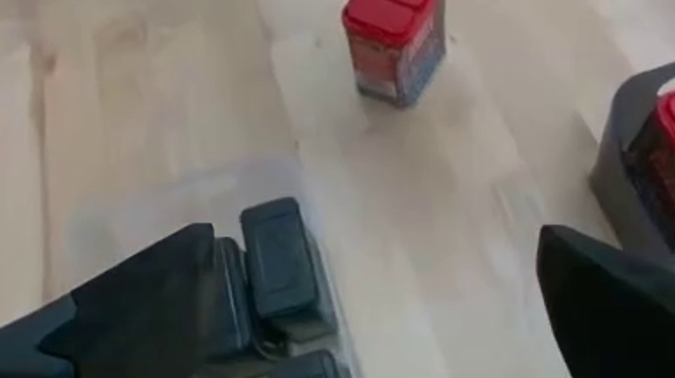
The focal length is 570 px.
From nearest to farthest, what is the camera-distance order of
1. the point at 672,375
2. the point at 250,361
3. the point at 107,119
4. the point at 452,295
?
the point at 672,375, the point at 250,361, the point at 452,295, the point at 107,119

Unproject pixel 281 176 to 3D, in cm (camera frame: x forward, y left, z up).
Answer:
(39.0, 3.9, 0.9)

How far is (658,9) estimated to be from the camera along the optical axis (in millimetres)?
395

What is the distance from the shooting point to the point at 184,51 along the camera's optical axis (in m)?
0.447

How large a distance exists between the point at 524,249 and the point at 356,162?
120 millimetres

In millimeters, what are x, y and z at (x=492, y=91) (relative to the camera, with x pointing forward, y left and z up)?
(391, -108, 68)

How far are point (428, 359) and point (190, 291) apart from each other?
0.266m

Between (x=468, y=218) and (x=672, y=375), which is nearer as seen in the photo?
(x=672, y=375)

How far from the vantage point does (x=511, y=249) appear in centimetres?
34.9

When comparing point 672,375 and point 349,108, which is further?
point 349,108

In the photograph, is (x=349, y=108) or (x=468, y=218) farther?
(x=349, y=108)

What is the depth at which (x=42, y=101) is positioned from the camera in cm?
44.9

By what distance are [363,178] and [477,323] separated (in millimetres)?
115

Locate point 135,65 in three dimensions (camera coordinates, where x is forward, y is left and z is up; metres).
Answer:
(0.449, 0.165, 0.101)

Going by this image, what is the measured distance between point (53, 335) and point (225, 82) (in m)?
0.382

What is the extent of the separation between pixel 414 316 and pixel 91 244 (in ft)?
0.740

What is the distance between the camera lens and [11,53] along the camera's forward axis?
1.557ft

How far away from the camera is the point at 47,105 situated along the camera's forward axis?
446mm

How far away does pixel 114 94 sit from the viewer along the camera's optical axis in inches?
17.32

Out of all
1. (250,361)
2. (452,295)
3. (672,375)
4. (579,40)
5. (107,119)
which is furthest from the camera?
(107,119)

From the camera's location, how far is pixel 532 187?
36.1cm

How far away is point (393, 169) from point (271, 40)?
0.148 metres

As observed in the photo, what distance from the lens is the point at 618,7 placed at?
40.1 centimetres
